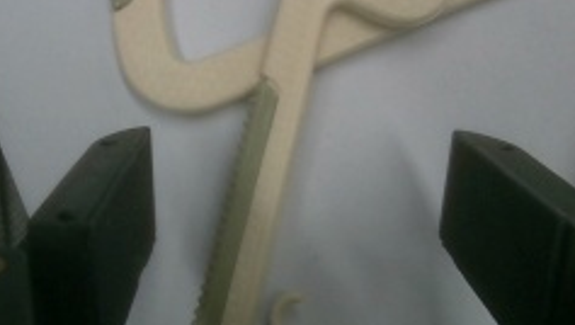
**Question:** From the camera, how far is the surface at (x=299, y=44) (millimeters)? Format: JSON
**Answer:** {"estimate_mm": 118}

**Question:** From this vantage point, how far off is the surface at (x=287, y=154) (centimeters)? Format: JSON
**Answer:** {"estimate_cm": 11.6}

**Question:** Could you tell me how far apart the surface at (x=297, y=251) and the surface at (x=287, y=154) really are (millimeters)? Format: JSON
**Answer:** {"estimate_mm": 21}

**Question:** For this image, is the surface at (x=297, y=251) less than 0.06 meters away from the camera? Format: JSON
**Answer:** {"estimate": false}

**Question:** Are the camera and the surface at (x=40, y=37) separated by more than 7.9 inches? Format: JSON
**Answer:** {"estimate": false}

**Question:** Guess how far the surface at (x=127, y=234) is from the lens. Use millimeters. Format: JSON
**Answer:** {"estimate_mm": 80}

